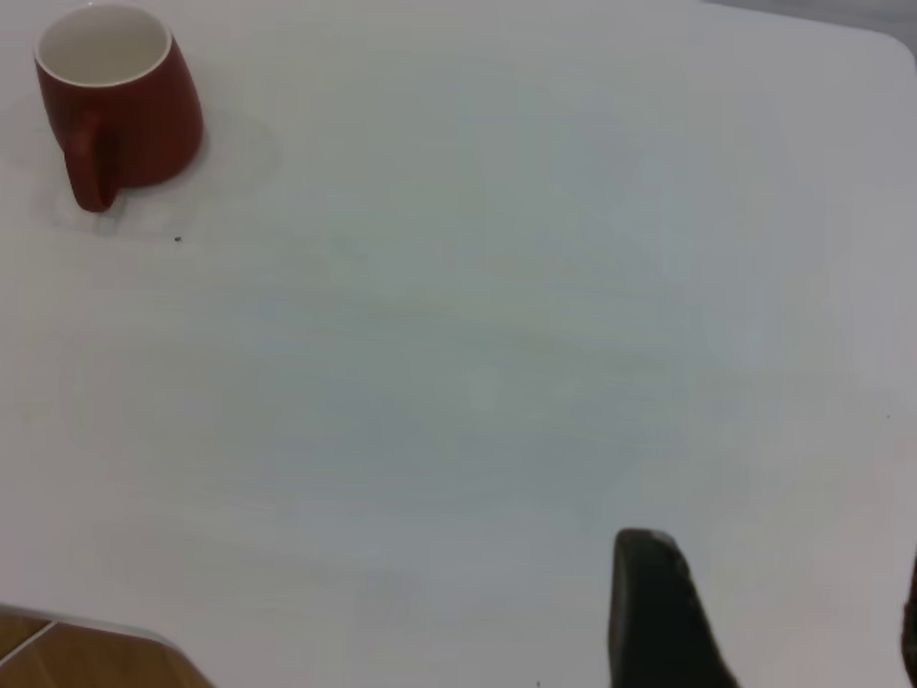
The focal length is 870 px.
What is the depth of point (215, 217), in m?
0.568
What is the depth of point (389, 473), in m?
0.479
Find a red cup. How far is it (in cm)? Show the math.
Location: (122, 106)
Opposite edges: (50, 123), (189, 75)
Size in the image = √((189 - 50)² + (123 - 75)²) = 147 px
True size ≈ 8.9 cm
Depth = focal length × true size / size in the image = 870 × 8.9 / 147 = 52.7 cm
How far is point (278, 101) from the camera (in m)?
0.625
